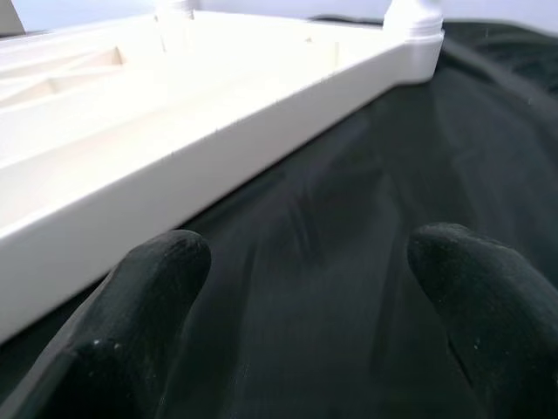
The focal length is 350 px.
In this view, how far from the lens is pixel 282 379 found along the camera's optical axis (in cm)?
10.7

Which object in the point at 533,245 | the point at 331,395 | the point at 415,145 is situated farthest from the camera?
the point at 415,145

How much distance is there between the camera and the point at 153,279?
0.227 ft

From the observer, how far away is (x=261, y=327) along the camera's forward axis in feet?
0.40

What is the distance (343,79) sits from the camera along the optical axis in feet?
0.76

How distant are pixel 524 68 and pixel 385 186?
25.6 centimetres

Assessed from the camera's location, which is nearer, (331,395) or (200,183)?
(331,395)

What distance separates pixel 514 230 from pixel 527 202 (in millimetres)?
25

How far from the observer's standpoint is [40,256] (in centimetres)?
11.4

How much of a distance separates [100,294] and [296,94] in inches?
6.18

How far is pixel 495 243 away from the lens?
0.08 meters

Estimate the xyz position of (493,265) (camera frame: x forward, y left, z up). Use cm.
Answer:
(7.1, -4.4, -1.2)

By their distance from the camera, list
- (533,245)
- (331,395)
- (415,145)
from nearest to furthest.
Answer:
1. (331,395)
2. (533,245)
3. (415,145)

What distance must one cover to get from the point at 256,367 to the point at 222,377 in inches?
0.43

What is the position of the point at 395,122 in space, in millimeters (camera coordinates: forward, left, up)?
(250, -83, 58)

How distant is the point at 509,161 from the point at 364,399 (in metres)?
0.17

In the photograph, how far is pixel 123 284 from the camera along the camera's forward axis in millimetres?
68

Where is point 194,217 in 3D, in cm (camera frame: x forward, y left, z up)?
(17.1, 4.1, -0.6)

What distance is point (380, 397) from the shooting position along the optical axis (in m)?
0.10

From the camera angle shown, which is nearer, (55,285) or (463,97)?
(55,285)

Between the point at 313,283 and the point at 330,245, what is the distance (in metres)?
0.02

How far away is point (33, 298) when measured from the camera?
11.9 cm
